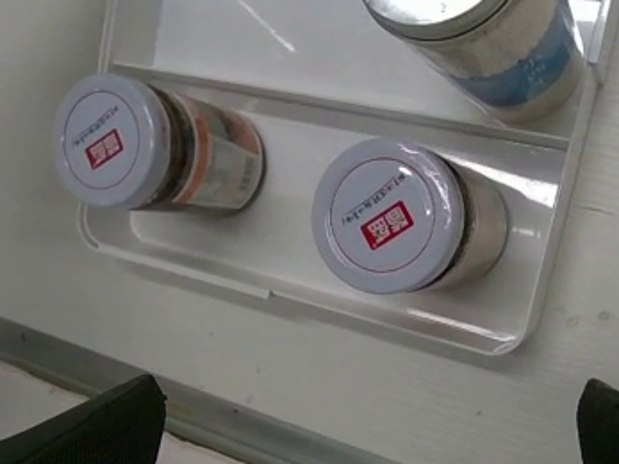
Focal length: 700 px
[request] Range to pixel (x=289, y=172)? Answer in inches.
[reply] Approximately 16.0 in
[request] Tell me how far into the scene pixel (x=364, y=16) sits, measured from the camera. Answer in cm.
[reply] Approximately 38.6 cm
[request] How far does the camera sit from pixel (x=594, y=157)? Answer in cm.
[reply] Approximately 33.0 cm
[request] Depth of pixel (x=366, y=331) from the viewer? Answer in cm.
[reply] Approximately 38.3 cm
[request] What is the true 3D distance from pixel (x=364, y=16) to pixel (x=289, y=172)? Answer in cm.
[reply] Approximately 9.2 cm
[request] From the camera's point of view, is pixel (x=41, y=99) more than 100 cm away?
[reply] No
